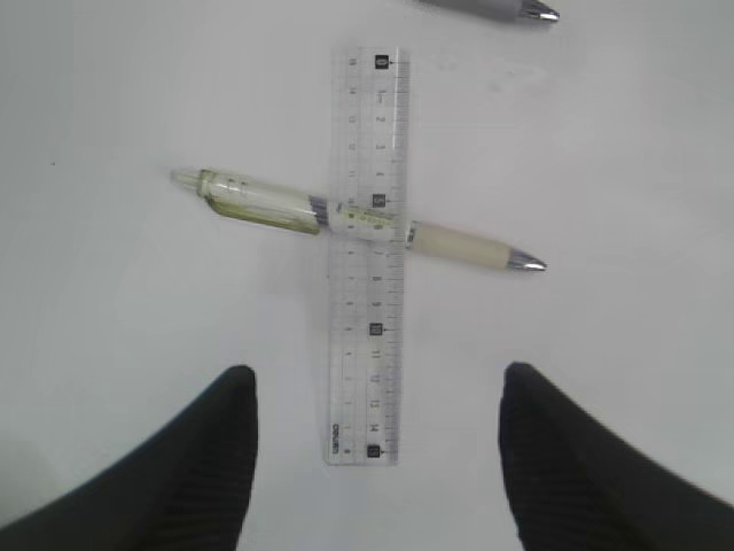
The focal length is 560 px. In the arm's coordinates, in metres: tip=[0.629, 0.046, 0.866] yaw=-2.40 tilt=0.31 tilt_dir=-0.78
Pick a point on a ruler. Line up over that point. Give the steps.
Ruler: pixel (371, 75)
Spot straight below the gripper: (379, 322)
Gap right in the picture ≈ -0.003 m
Gap up in the picture ≈ 0.094 m
Picture right, in the arm's axes = (cos(yaw), sin(yaw)) = (cos(-2.40), sin(-2.40)) = (-0.737, -0.675)
Picture up, in the arm's axes = (-sin(yaw), cos(yaw)) = (0.675, -0.737)
Move = gap right × picture right + gap up × picture up = -0.003 × (-0.737, -0.675) + 0.094 × (0.675, -0.737) = (0.066, -0.067) m
Target = tip + move = (0.629, 0.046) + (0.066, -0.067) = (0.695, -0.021) m
Distance to move = √(0.066² + (-0.067)²) = 0.094 m
Already lined up (within 0.02 m)? 0.094 ≥ 0.02, so no
